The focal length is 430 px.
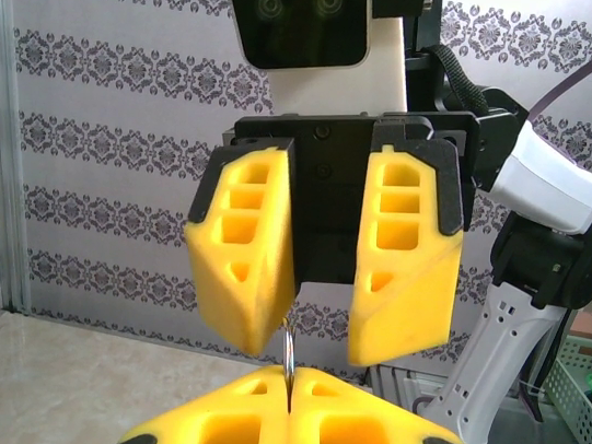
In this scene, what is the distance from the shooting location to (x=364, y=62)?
0.148m

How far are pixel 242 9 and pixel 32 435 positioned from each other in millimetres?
651

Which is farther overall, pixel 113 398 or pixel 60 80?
pixel 60 80

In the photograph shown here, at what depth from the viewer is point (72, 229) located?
813 mm

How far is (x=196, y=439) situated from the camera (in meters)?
0.067

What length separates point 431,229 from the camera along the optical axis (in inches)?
4.34

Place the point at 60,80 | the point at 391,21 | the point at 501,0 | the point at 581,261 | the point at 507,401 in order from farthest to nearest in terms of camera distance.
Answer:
the point at 507,401 > the point at 60,80 > the point at 501,0 > the point at 581,261 > the point at 391,21

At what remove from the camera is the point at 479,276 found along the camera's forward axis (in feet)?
2.505

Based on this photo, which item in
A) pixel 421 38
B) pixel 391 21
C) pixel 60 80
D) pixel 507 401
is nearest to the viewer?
pixel 391 21

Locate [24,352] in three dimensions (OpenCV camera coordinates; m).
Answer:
(-0.462, 0.223, 0.709)

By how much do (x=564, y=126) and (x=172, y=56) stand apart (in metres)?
0.629

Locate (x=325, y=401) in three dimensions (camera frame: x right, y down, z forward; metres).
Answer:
(0.005, 0.031, 0.074)

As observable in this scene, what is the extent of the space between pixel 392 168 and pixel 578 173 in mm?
311

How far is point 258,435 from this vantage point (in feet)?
0.233

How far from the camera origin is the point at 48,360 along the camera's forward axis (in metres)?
0.702

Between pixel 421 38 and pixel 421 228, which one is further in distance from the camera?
pixel 421 38

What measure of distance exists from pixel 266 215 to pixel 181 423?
0.064m

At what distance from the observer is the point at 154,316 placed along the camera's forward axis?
2.813 feet

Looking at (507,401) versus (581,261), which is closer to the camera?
(581,261)

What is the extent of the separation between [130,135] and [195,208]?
2.248 feet

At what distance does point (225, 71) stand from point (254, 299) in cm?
65.6

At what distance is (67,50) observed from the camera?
27.89 inches

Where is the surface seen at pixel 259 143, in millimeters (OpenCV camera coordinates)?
(-13, -27, 152)
